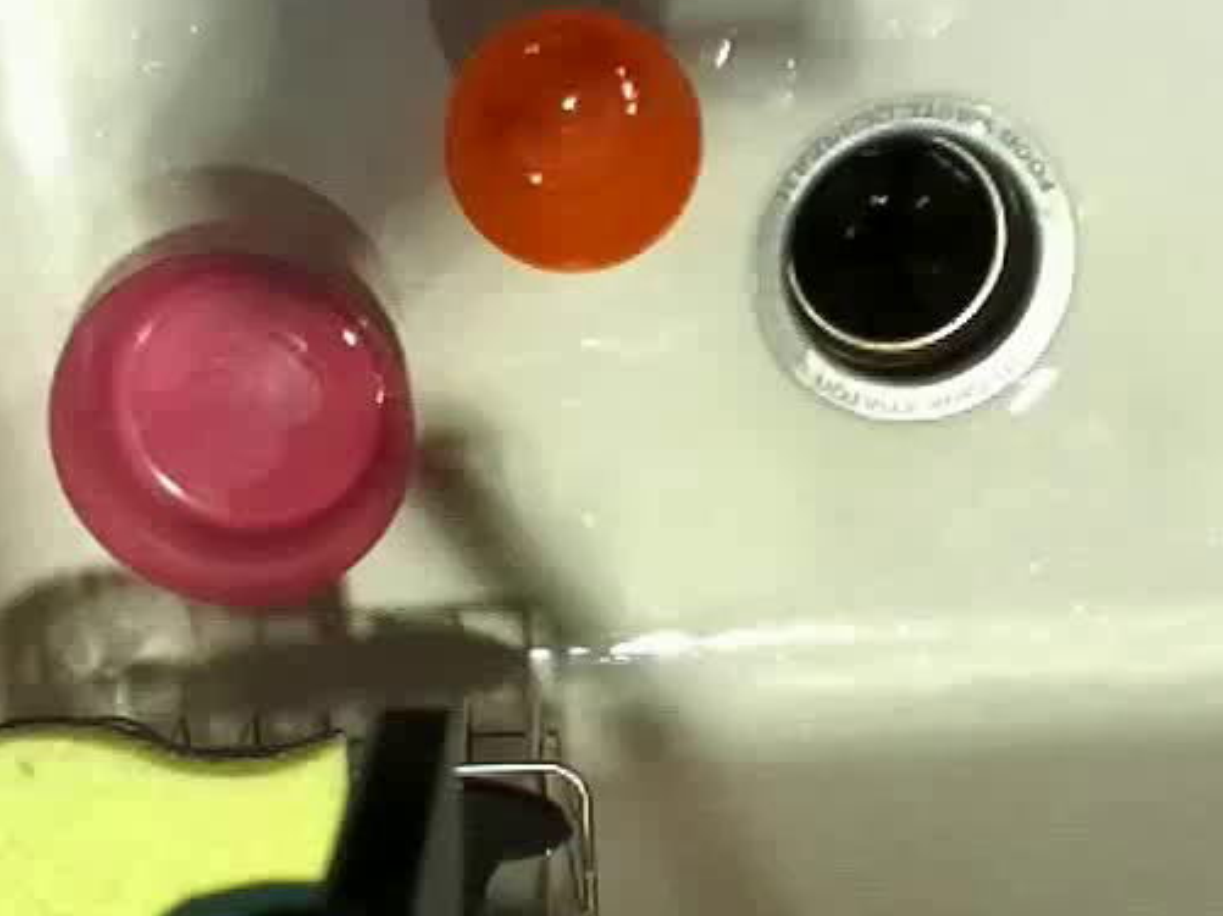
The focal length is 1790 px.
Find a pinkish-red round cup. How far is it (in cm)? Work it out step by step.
Pixel: (233, 423)
Edges: (52, 385), (417, 464)
Apparent size = √((417 − 52)² + (464 − 385)²) = 373 px
Physical size ≈ 12.3 cm
Distance = focal length × physical size ÷ apparent size = 1790 × 12.3 ÷ 373 = 59.0 cm
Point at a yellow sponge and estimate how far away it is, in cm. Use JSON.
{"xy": [130, 846], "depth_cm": 50.5}
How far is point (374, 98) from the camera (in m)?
0.602
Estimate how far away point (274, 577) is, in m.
0.629
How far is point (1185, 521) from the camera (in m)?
0.655
